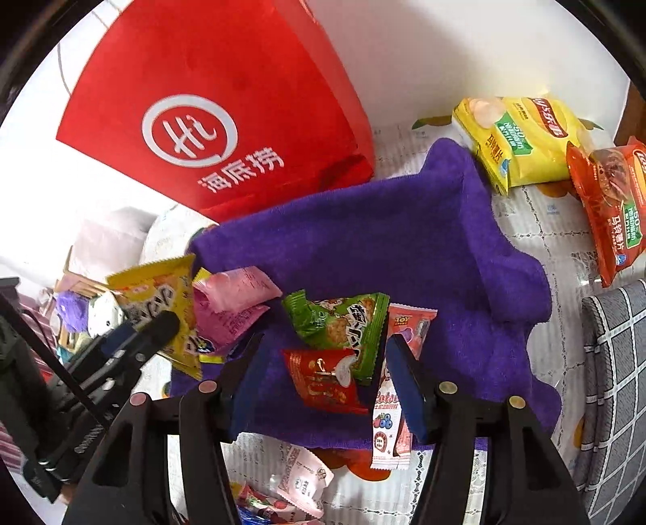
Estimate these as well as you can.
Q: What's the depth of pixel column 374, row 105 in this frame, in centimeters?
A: About 24.6 cm.
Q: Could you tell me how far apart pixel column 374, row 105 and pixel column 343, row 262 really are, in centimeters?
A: About 19.9 cm.
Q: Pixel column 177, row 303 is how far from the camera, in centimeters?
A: About 14.8 cm.
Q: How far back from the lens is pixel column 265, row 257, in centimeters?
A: About 26.3 cm.
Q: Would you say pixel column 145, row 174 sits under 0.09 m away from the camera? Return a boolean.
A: False
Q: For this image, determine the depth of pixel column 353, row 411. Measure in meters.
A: About 0.162 m.
